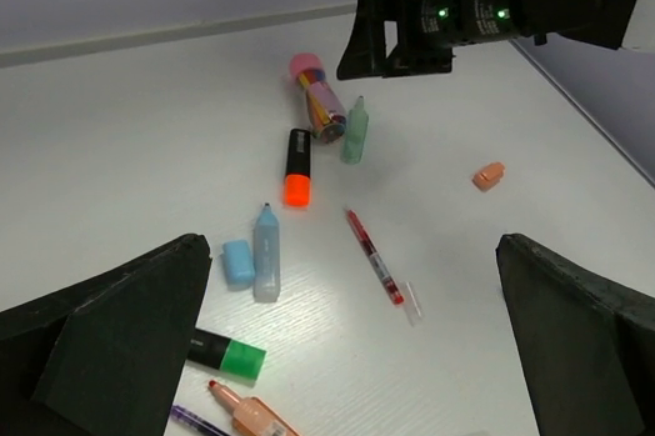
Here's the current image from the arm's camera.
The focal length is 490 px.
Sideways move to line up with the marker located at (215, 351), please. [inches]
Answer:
left by 5
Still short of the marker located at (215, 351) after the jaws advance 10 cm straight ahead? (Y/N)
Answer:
N
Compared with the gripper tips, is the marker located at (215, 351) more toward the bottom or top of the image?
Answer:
bottom
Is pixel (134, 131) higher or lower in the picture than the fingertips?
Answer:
higher
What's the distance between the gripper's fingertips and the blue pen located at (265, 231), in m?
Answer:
0.35
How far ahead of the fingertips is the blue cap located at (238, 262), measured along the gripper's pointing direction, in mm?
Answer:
149
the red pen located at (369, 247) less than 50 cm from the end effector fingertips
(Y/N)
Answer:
Y
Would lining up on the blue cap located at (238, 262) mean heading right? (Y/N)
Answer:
N
